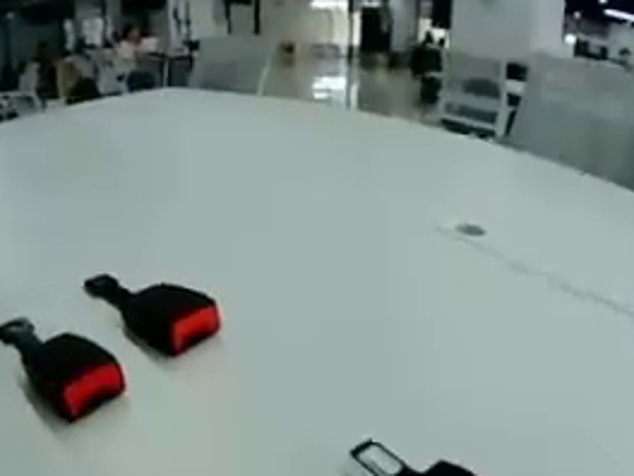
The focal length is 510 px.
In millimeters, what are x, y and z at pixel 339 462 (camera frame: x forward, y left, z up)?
(275, -15, -129)

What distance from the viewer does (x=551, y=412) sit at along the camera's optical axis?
1.065 ft

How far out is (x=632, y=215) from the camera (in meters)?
0.80

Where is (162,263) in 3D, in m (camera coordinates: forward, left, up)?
(0.500, 0.156, -0.023)

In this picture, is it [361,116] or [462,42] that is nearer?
[361,116]

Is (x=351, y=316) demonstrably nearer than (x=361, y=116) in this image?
Yes

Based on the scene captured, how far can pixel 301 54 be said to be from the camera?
5.97 metres

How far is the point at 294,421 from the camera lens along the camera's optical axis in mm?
305

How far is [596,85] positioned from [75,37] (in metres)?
6.61

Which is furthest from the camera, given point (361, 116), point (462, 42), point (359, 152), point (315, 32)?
point (315, 32)

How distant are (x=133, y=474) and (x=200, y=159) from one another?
27.14 inches

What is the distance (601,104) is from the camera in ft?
3.35

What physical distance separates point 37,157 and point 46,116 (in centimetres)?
64.9

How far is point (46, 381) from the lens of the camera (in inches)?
11.05

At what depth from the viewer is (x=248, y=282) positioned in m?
0.47

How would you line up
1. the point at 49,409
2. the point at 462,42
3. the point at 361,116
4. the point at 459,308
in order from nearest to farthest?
the point at 49,409 → the point at 459,308 → the point at 361,116 → the point at 462,42

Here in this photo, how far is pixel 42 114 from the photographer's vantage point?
5.138 ft

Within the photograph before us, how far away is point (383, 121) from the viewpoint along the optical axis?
1.32 meters

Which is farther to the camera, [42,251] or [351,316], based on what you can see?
[42,251]

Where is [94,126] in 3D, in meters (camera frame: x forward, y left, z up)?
(1.240, 0.572, 0.317)

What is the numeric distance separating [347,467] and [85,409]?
172 mm

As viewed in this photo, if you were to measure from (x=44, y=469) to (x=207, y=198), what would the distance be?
477mm
